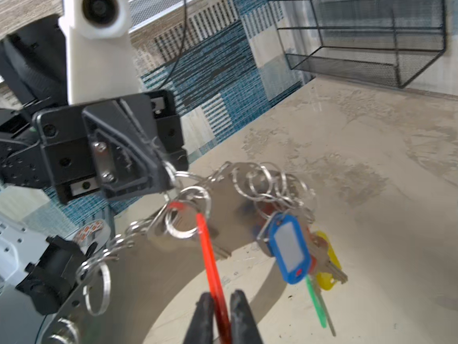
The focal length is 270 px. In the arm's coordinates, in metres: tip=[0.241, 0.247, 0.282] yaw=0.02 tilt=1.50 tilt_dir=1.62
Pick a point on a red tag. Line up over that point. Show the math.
Red tag: pixel (209, 258)
Spot straight below the gripper: below the picture
Error right in the picture ≈ -0.004 m
Error up in the picture ≈ 0.017 m
Picture right, in the arm's axes = (cos(yaw), sin(yaw)) = (cos(0.02), sin(0.02)) = (1.000, 0.020)
Picture up, in the arm's axes = (-sin(yaw), cos(yaw)) = (-0.020, 1.000)
Move = error right · picture right + error up · picture up = -0.004 · (1.000, 0.020) + 0.017 · (-0.020, 1.000) = (-0.004, 0.017) m
Target = tip + move = (0.241, 0.247) + (-0.004, 0.017) = (0.237, 0.264) m
Length of the move = √((-0.004)² + 0.017²) = 0.017 m
Already lined up (within 0.02 m)? 0.017 < 0.02, so yes
